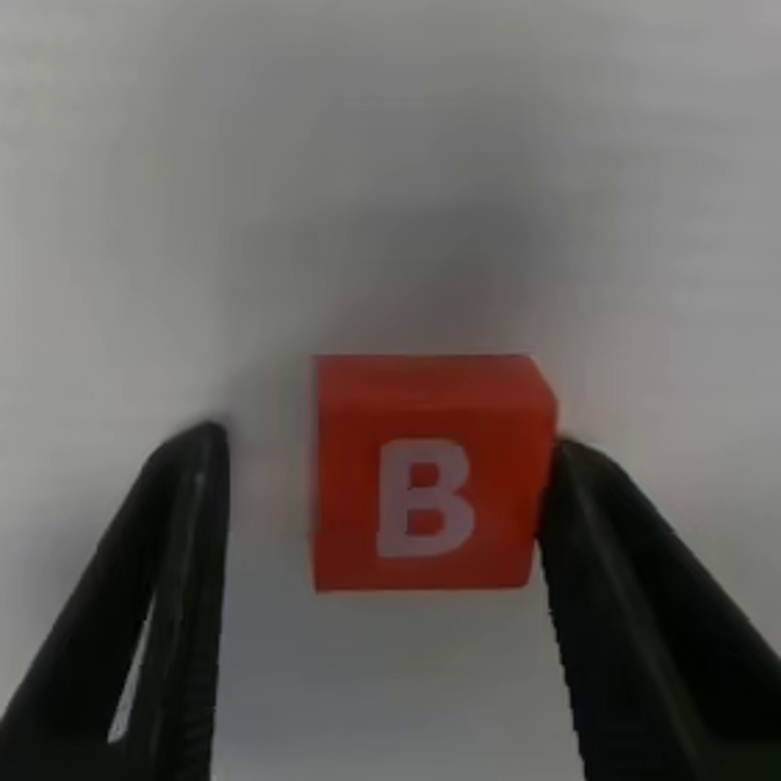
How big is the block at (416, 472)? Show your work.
True size ≈ 3.0 cm
Endpoints: (314, 472), (546, 472)
Size in pixels = 546 - 314 = 232 px
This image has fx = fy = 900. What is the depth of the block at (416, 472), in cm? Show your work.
Distance = focal length × true size / size in pixels = 900 × 3.0 / 232 = 11.6 cm
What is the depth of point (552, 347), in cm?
12.3
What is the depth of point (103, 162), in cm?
10.8
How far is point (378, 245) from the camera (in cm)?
11.5
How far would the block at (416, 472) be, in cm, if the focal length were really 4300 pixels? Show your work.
Distance = focal length × true size / size in pixels = 4300 × 3.0 / 232 = 55.6 cm
